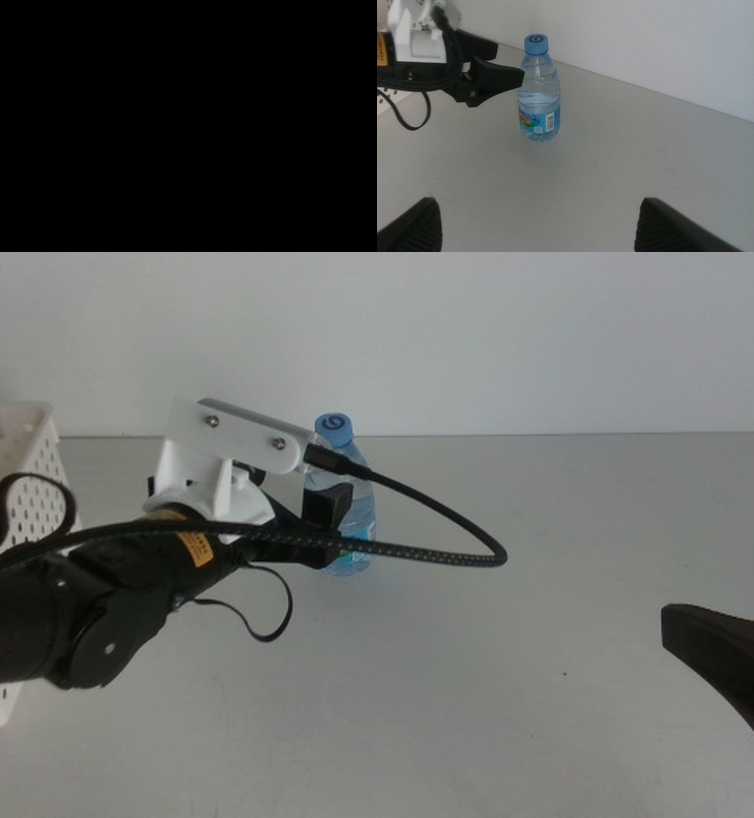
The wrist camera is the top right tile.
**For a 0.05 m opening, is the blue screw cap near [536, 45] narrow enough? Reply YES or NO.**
YES

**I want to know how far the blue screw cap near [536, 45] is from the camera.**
0.425 m

